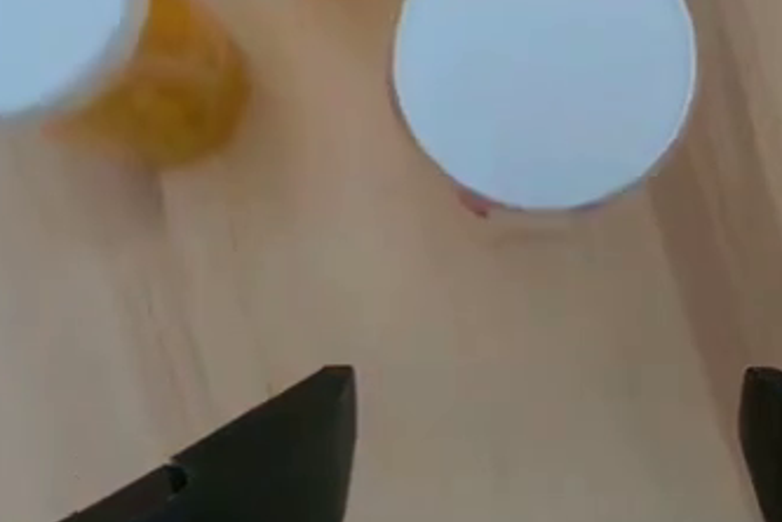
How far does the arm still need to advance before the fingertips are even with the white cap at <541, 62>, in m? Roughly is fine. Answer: Approx. 0.02 m
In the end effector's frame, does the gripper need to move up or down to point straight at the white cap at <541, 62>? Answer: Up
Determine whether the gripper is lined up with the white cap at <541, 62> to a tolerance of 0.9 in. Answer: No
